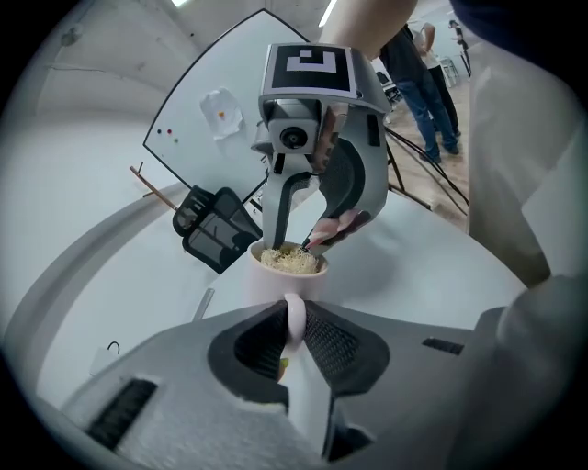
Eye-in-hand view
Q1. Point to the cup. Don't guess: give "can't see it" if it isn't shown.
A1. x=286, y=284

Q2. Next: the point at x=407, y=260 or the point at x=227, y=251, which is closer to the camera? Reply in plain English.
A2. Should be the point at x=407, y=260.

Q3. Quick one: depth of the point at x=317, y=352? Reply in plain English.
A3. I'd estimate 8.2 cm.

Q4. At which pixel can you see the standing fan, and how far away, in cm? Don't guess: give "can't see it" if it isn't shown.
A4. can't see it

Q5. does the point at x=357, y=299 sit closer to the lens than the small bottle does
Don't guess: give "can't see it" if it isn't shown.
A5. can't see it

